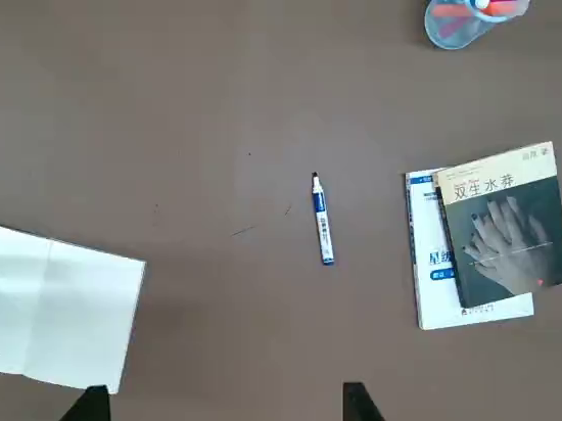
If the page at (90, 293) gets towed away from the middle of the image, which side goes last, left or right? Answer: Right.
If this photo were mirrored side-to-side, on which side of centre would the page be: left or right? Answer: Right.
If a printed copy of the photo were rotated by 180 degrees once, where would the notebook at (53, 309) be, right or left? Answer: Right.
